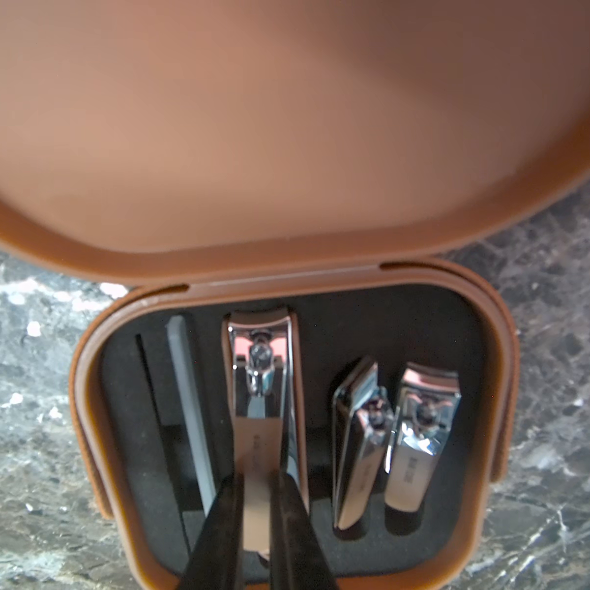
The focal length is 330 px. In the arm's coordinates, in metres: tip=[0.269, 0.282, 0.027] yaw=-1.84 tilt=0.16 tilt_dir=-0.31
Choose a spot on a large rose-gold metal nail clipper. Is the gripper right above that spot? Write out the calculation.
Large rose-gold metal nail clipper: pixel (264, 409)
Where the gripper would land: (256, 491)
Error right in the picture ≈ 0.001 m
Error up in the picture ≈ 0.028 m
Picture right, in the arm's axes = (cos(yaw), sin(yaw)) = (cos(-1.84), sin(-1.84)) = (-0.266, -0.964)
Picture up, in the arm's axes = (-sin(yaw), cos(yaw)) = (0.964, -0.266)
Move = error right × picture right + error up × picture up = 0.001 × (-0.266, -0.964) + 0.028 × (0.964, -0.266) = (0.027, -0.008) m
Target = tip + move = (0.269, 0.282) + (0.027, -0.008) = (0.296, 0.274) m
Distance to move = √(0.027² + (-0.008)²) = 0.028 m
Lined up (within 0.02 m)? 0.028 ≥ 0.02, so no
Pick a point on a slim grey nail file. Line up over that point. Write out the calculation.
Slim grey nail file: pixel (190, 409)
Where the gripper would land: (256, 491)
Error right in the picture ≈ -0.018 m
Error up in the picture ≈ 0.026 m
Picture right, in the arm's axes = (cos(yaw), sin(yaw)) = (cos(-1.84), sin(-1.84)) = (-0.266, -0.964)
Picture up, in the arm's axes = (-sin(yaw), cos(yaw)) = (0.964, -0.266)
Move = error right × picture right + error up × picture up = -0.018 × (-0.266, -0.964) + 0.026 × (0.964, -0.266) = (0.030, 0.010) m
Target = tip + move = (0.269, 0.282) + (0.030, 0.010) = (0.299, 0.292) m
Distance to move = √(0.030² + 0.010²) = 0.032 m
Lined up already (within 0.02 m)? 0.032 ≥ 0.02, so no
